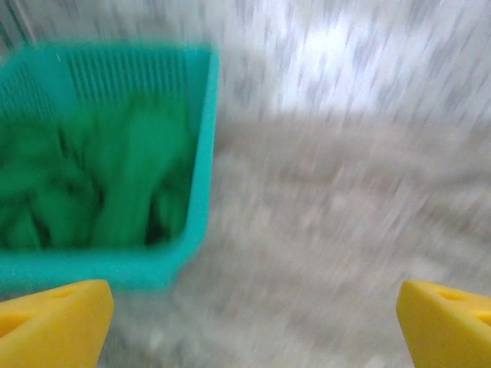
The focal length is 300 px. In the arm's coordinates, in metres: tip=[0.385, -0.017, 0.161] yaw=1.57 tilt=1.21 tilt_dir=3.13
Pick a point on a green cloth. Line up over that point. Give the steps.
Green cloth: at (97, 178)
Where the gripper would land: below the picture
Error right in the picture ≈ -0.141 m
Error up in the picture ≈ 0.157 m
Picture right, in the arm's axes = (cos(yaw), sin(yaw)) = (cos(1.57), sin(1.57)) = (0.001, 1.000)
Picture up, in the arm's axes = (-sin(yaw), cos(yaw)) = (-1.000, 0.001)
Move = error right * picture right + error up * picture up = -0.141 * (0.001, 1.000) + 0.157 * (-1.000, 0.001) = (-0.157, -0.141) m
Goal = tip + move = (0.385, -0.017) + (-0.157, -0.141) = (0.228, -0.158) m
Length of the move = sqrt((-0.157)^2 + (-0.141)^2) = 0.211 m
Lined up before the move (within 0.02 m)? 0.211 >= 0.02, so no
